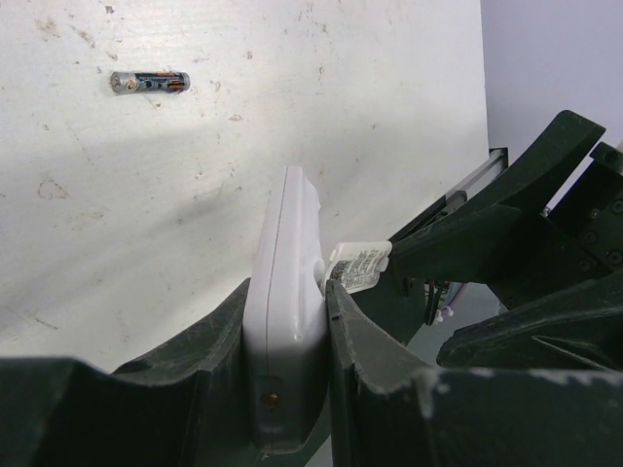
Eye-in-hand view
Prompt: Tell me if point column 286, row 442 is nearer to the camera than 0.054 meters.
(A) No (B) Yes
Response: A

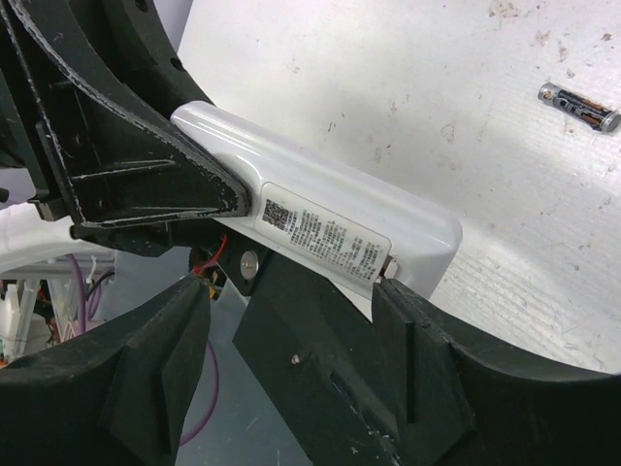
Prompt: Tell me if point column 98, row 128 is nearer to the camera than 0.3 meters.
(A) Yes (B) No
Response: A

